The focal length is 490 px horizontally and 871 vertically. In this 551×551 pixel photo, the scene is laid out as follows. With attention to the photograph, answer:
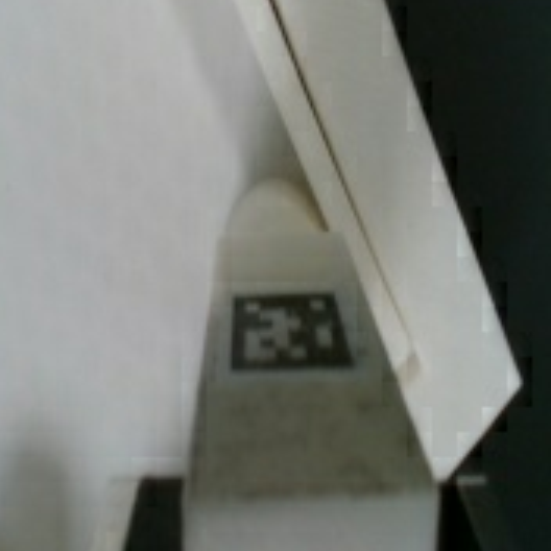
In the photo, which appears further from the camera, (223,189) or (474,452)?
(474,452)

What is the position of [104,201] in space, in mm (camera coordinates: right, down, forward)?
(-51, -12, 146)

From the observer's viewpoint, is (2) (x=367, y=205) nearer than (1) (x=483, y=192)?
Yes

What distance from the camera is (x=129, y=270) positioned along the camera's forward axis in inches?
5.91

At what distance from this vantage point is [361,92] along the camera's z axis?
0.390ft

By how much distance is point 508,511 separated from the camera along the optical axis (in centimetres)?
17.3

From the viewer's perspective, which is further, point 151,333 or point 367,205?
point 151,333

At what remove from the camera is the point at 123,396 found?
157 millimetres

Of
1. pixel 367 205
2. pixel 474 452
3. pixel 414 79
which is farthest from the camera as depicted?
pixel 474 452

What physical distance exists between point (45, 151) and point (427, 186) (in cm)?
10.7

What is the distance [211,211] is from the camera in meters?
0.148

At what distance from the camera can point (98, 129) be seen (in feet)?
0.468

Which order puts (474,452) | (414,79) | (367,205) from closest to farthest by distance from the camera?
(367,205) < (414,79) < (474,452)

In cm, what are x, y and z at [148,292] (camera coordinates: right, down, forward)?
(-3.9, 0.3, 15.2)

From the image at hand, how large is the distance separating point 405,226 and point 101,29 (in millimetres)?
89

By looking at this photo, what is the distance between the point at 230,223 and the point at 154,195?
0.023 m

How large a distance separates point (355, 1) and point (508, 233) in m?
0.074

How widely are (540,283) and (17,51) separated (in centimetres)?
16.2

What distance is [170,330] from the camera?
0.154 metres

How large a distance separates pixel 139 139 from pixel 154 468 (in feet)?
0.199

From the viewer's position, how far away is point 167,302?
152 millimetres

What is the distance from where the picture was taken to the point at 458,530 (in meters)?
0.081

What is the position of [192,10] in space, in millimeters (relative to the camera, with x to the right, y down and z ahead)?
(-23, -42, 138)
